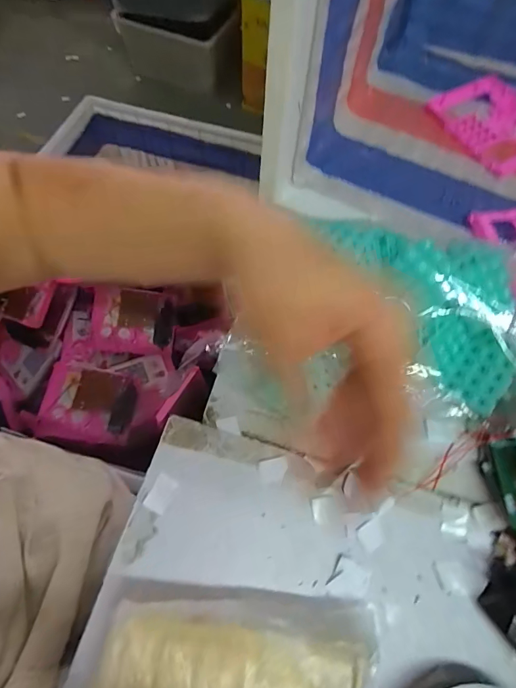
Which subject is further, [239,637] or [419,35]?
[419,35]

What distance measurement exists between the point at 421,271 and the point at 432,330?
0.061 metres

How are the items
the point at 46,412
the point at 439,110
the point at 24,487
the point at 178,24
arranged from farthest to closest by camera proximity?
1. the point at 178,24
2. the point at 46,412
3. the point at 439,110
4. the point at 24,487

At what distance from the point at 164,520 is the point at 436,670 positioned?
0.244 meters

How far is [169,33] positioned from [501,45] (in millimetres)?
1422

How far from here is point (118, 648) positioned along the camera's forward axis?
0.861 feet

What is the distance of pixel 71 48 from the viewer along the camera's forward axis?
173.7 cm

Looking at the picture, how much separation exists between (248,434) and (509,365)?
0.249 meters

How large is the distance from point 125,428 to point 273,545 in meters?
0.484

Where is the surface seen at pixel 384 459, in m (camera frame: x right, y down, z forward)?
(0.050, 0.046, 0.147)

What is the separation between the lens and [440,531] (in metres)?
0.323

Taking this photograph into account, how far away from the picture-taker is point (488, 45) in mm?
537

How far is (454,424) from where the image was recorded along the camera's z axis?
1.152 ft

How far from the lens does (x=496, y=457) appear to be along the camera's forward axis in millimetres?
329

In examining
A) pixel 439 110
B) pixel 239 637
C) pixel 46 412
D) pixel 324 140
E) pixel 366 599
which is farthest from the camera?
pixel 46 412

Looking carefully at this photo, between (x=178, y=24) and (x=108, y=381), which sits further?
(x=178, y=24)

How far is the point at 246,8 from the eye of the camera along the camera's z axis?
48.89 inches

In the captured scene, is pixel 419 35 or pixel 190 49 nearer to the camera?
pixel 419 35

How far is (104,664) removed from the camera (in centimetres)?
25.8

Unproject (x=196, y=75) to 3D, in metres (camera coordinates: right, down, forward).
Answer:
(-0.268, -1.173, 1.582)

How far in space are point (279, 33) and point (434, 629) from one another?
0.493 m

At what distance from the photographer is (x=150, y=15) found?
4.631 feet

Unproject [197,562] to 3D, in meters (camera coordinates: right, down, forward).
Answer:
(-0.050, 0.182, 0.313)
